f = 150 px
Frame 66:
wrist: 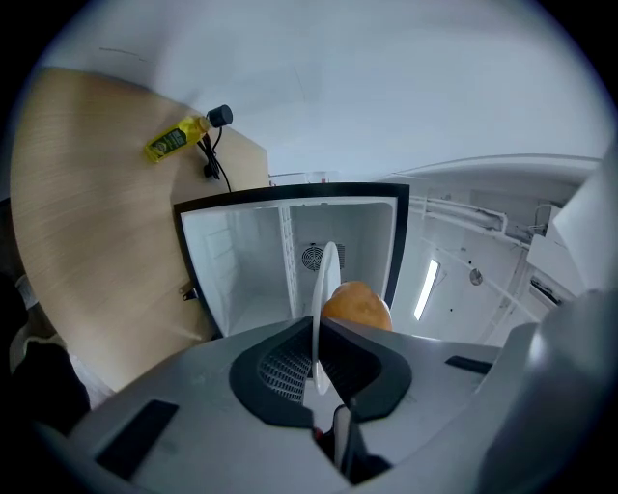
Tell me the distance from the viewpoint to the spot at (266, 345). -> Approx. 6.3 centimetres
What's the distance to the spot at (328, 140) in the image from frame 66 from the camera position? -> Approx. 67.7 centimetres
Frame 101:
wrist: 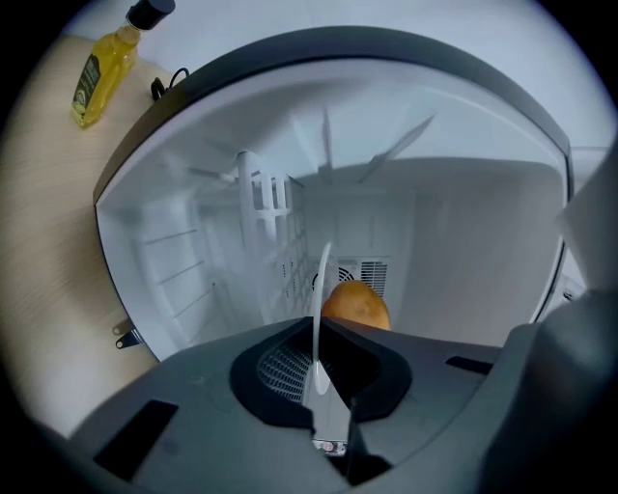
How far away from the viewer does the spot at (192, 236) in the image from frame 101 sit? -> Approx. 22.3 centimetres
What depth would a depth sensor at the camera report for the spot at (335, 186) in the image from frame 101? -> Approx. 21.2 centimetres
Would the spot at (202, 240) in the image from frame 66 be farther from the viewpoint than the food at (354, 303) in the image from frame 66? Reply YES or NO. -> YES
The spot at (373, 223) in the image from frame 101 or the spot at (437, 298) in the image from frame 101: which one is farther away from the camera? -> The spot at (373, 223) in the image from frame 101
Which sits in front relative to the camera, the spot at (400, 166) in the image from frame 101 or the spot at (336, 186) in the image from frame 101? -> The spot at (400, 166) in the image from frame 101
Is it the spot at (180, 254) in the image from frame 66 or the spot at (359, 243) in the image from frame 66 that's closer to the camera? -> The spot at (180, 254) in the image from frame 66
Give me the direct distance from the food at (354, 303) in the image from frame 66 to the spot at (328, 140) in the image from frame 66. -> Approx. 83.7 centimetres
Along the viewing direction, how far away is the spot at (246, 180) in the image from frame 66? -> Approx. 57.4 centimetres
